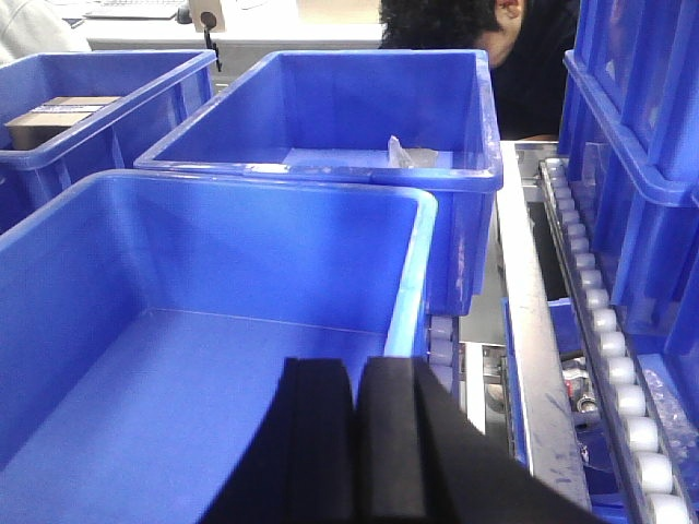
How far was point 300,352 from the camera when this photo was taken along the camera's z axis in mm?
501

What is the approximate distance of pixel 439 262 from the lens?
1.722 feet

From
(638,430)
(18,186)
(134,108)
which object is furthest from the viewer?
(134,108)

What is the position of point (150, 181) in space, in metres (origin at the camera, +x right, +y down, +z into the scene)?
(-0.179, -0.057, 0.493)

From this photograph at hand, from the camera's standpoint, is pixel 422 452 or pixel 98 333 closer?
pixel 422 452

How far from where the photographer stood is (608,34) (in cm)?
62.6

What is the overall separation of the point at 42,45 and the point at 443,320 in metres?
1.022

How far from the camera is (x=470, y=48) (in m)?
0.937

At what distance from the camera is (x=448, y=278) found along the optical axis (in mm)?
535

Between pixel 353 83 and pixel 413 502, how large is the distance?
0.871 m

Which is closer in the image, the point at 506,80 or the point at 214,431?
the point at 214,431

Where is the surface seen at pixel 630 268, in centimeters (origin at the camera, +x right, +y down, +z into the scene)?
(26.6, 2.2, 50.9)

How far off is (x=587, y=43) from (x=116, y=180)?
596 millimetres

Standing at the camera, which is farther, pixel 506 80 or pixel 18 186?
pixel 506 80

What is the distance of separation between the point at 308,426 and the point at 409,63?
0.841 meters

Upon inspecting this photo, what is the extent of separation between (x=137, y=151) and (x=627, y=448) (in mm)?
654

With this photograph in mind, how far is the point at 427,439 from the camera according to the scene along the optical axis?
0.089 m

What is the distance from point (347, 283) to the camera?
498mm

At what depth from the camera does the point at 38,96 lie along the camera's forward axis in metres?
0.959

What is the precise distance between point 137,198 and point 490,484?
0.485 meters

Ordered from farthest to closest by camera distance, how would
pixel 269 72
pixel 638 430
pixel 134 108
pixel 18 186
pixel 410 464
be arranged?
1. pixel 269 72
2. pixel 134 108
3. pixel 18 186
4. pixel 638 430
5. pixel 410 464

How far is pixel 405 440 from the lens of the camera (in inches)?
3.54

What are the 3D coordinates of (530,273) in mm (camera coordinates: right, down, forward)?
(202, 33, 598)
